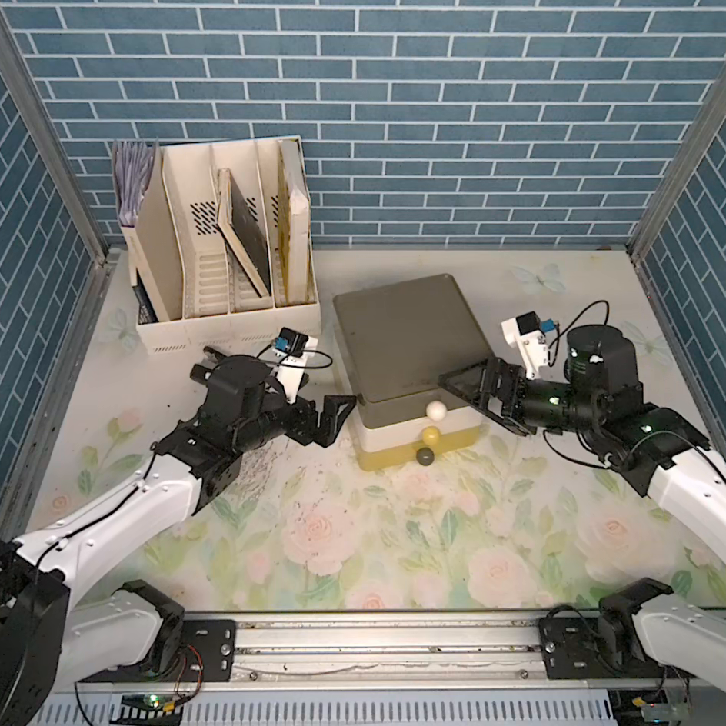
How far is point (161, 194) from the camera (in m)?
0.980
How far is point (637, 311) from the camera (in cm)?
114.4
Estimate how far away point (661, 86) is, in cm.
98.8
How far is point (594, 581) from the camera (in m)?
0.815
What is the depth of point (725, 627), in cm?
56.9
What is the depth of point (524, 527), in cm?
86.2
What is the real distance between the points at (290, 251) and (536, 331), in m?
0.462
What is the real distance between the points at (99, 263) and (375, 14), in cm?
79.5
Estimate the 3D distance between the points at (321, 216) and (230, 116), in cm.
28.2
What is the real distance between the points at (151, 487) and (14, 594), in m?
0.135
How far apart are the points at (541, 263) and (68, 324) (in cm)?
99.8
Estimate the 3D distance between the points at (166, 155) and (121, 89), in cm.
13.1
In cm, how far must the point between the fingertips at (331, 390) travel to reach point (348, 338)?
8.1
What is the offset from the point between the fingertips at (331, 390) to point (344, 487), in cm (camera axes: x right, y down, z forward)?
1.8, 16.6, 6.5
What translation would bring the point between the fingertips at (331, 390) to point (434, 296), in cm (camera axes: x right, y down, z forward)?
15.8, -13.8, 5.1
